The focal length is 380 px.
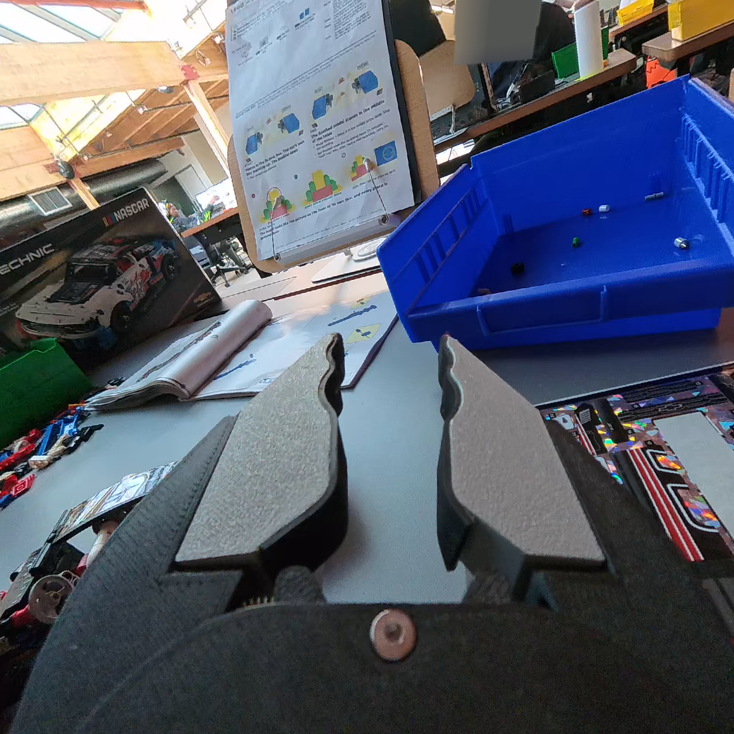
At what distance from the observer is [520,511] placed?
0.224ft

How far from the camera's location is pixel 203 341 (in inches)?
20.76

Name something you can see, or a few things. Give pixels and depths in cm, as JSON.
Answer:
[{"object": "stand", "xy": [317, 97], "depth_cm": 55.9}, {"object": "shiny sticker sheet", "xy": [720, 485], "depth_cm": 14.6}, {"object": "open instruction booklet", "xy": [234, 345], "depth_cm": 53.8}, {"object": "partly built model", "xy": [40, 582], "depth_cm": 19.8}, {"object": "blue bin", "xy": [574, 316], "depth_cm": 22.8}, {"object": "set box", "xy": [79, 267], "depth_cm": 81.7}]

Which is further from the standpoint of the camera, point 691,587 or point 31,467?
point 31,467

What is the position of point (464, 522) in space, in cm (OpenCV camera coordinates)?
(1.8, 2.9, 6.7)

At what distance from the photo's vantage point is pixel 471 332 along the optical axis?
0.27 m

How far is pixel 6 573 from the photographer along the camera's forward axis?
334 mm

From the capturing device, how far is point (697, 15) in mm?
1082

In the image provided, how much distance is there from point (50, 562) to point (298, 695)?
232 mm

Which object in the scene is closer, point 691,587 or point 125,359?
point 691,587

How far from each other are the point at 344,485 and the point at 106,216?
943 millimetres

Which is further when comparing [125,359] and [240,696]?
[125,359]

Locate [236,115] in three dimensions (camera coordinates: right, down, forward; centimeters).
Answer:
(-20.2, -40.1, 63.2)

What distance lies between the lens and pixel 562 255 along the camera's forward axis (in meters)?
0.37

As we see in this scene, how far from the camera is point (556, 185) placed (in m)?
0.43

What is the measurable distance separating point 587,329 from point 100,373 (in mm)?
888

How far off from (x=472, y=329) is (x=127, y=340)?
0.87m

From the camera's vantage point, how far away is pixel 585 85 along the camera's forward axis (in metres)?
1.23
